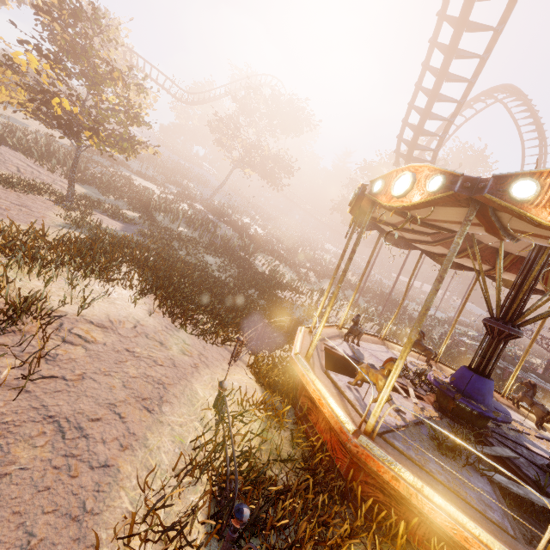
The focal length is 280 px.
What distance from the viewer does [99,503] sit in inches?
99.0

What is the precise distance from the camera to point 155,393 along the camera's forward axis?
395 centimetres

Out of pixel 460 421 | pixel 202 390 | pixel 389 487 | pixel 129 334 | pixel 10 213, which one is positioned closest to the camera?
pixel 389 487

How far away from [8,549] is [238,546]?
189 cm

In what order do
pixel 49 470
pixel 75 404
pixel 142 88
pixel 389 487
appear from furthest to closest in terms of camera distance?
pixel 142 88
pixel 389 487
pixel 75 404
pixel 49 470

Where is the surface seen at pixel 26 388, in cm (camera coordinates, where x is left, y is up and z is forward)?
(275, -126, 304)

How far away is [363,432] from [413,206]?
3271 millimetres

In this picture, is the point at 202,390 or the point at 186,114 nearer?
the point at 202,390

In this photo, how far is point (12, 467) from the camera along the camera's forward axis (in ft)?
7.70

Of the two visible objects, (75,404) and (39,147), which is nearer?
(75,404)

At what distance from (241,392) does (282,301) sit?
8717mm

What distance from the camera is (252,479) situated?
354 cm

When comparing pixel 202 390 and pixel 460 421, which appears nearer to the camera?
pixel 202 390

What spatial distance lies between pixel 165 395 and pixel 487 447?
574 centimetres

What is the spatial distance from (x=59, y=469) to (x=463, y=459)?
5.42 meters

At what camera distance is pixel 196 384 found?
4719 mm

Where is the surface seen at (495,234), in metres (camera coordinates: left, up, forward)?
(-3.22, 0.60, 4.02)

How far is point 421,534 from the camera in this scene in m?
3.44

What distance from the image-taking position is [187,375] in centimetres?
482

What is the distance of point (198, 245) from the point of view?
14727 millimetres

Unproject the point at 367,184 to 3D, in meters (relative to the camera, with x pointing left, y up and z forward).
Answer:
(-1.73, 1.69, 5.14)

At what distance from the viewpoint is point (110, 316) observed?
5.22 m

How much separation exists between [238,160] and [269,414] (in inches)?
1290
